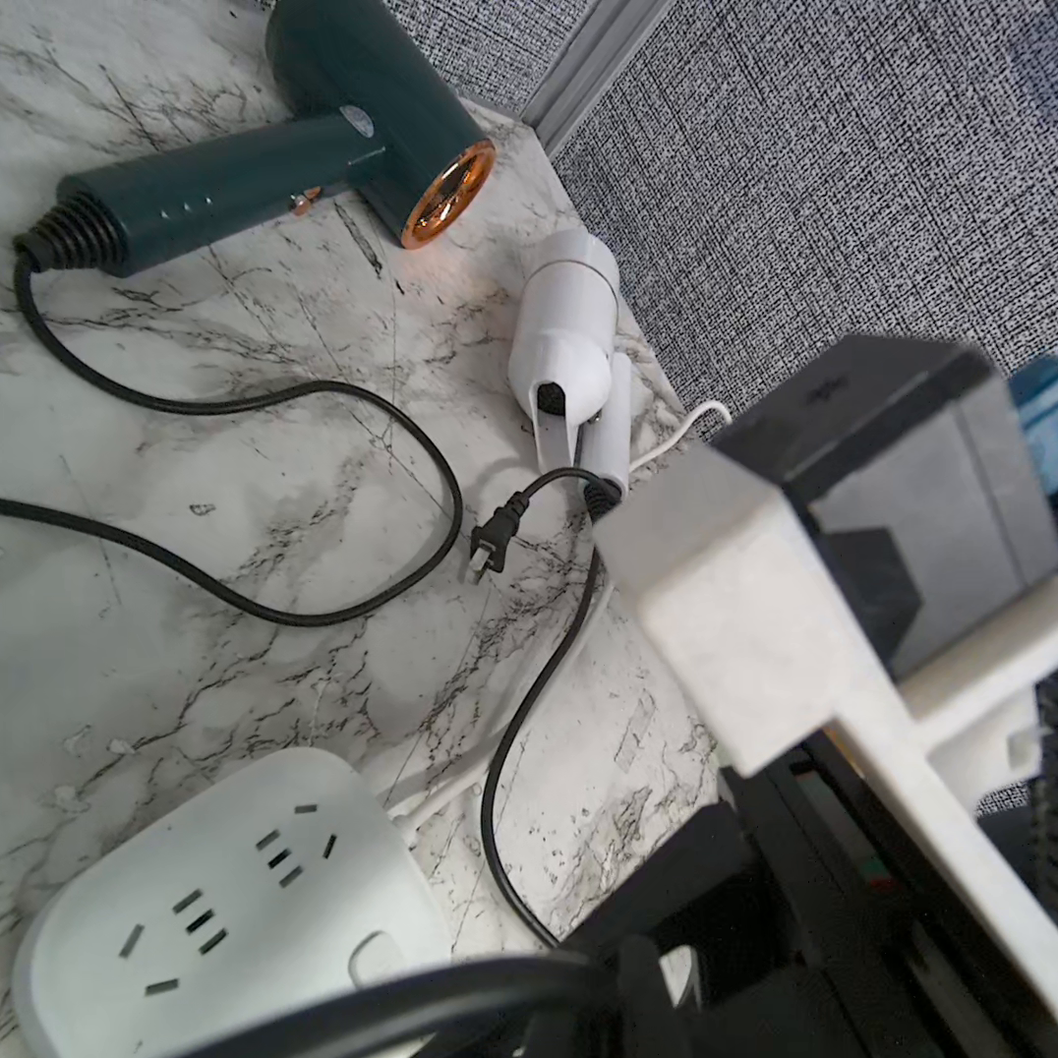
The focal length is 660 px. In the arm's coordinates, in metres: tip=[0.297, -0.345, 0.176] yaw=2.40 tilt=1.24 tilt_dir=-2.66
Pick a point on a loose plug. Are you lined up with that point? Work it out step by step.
Loose plug: pixel (493, 534)
Going straight down, the gripper lands at: (234, 1034)
Offset right in the picture ~ 0.062 m
Offset up in the picture ~ 0.197 m
Picture right, in the arm's axes = (cos(yaw), sin(yaw)) = (cos(2.40), sin(2.40)) = (-0.737, 0.675)
Picture up, in the arm's axes = (-sin(yaw), cos(yaw)) = (-0.675, -0.737)
Move = offset right * picture right + offset up * picture up = 0.062 * (-0.737, 0.675) + 0.197 * (-0.675, -0.737) = (-0.179, -0.103) m
Goal = tip + move = (0.297, -0.345) + (-0.179, -0.103) = (0.118, -0.448) m
Length of the move = sqrt((-0.179)**2 + (-0.103)**2) = 0.207 m
Lined up (within 0.02 m)? 0.207 >= 0.02, so no
